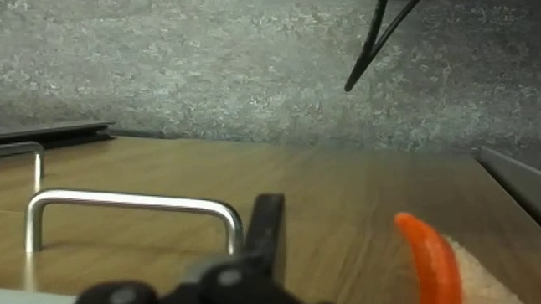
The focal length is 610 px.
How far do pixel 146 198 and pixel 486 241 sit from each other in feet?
0.70

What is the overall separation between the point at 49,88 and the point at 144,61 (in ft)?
0.65

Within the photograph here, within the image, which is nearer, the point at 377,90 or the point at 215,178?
the point at 215,178

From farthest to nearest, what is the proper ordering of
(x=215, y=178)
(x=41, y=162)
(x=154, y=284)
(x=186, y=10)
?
(x=186, y=10), (x=215, y=178), (x=41, y=162), (x=154, y=284)

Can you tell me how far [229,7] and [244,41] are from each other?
68mm

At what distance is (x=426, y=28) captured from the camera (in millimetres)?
1029

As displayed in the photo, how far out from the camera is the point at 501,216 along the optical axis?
1.498 feet

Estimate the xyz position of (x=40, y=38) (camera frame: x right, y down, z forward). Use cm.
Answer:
(-43.5, -21.6, 121.2)

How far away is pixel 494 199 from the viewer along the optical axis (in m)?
0.53

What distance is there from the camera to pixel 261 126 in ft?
3.65

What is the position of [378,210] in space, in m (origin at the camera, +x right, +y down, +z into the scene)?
(0.085, 0.046, 0.474)

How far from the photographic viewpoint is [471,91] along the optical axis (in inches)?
40.03

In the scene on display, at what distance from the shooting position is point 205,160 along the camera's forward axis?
781mm

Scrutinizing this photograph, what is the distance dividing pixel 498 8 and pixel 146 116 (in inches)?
25.86

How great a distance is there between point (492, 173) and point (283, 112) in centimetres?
47.3

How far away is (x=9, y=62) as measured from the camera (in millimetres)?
1230

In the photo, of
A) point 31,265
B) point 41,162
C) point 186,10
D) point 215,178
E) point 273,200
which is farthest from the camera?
point 186,10

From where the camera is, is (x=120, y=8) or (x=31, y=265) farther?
(x=120, y=8)

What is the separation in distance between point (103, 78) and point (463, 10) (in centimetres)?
66.9

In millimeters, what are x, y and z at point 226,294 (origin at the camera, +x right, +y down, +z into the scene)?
(-8, 26, 112)

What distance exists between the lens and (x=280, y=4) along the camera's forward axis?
1089 mm

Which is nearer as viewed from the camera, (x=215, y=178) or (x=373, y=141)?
(x=215, y=178)

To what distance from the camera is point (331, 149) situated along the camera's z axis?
3.048 ft
